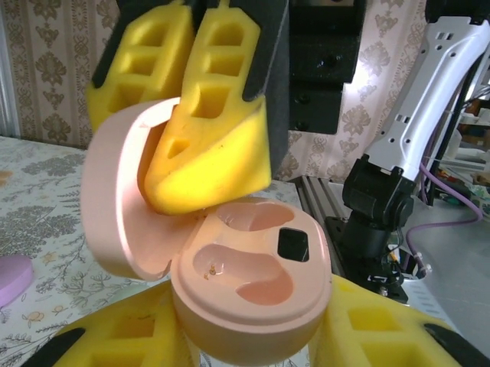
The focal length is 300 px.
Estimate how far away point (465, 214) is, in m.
0.690
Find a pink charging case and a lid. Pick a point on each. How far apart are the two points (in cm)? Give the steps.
Pink charging case: at (250, 303), depth ≈ 6.3 cm
Lid: at (119, 222), depth ≈ 5.3 cm
Offset across the image ≈ 3.0 cm
Depth offset = 6.3 − 5.3 = 1.0 cm
Distance = √(offset across the image² + depth offset²) = √(3.0² + 1.0²) = 3.2 cm
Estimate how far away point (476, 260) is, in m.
0.511
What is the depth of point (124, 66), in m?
0.091
